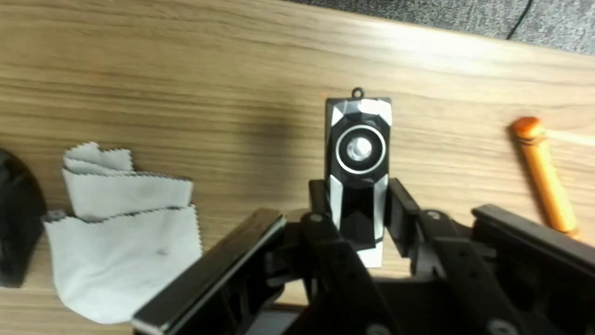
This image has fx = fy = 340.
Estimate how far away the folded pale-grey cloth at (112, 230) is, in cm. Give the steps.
Actual size ≈ 10.1 cm
Opposite edges: (48, 240), (197, 219)
Size in the image = sqrt((197 - 48)^2 + (240 - 219)^2) = 150 px
Depth = focal length * actual size / size in the image = 340 * 10.1 / 150 = 22.9 cm
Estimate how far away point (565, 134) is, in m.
0.249
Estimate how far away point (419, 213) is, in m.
0.129
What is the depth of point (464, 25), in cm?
90.2
